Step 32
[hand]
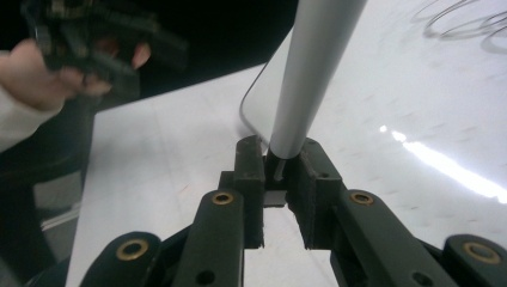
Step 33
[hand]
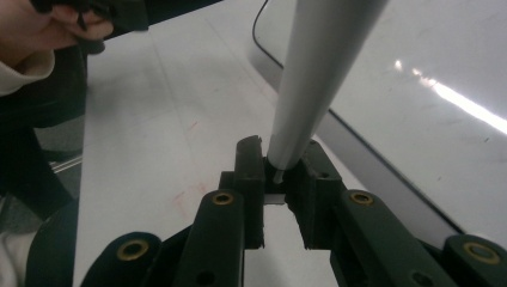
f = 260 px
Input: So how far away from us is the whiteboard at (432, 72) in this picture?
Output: 6.2 in
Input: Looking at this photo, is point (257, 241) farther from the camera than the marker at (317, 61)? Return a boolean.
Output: True
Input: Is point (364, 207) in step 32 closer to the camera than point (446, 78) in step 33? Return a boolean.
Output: True
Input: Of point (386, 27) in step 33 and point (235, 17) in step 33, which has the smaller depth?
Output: Point (386, 27) in step 33
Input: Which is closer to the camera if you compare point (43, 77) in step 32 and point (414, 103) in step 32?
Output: Point (414, 103) in step 32
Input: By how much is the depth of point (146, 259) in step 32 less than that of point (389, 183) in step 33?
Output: 5.4 in
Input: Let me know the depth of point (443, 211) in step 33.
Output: 5.5 in
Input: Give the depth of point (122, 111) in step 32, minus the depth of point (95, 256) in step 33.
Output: 11.6 in
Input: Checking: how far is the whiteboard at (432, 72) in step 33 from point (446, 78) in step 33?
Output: 0.4 in
